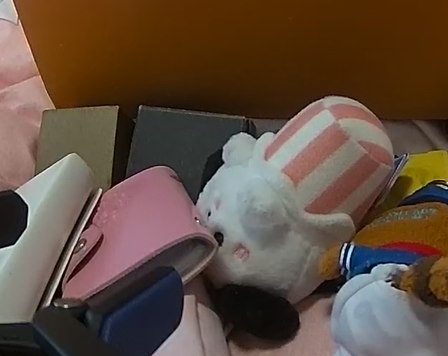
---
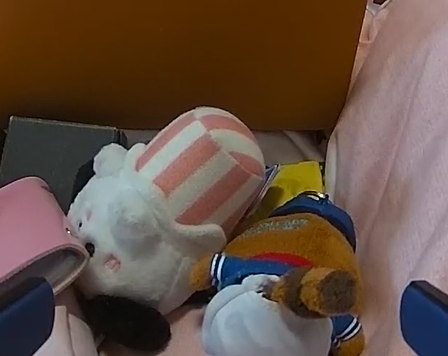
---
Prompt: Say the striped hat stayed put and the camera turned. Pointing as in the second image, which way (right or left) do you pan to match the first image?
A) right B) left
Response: B) left

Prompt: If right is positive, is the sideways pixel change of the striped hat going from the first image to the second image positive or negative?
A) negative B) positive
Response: A) negative

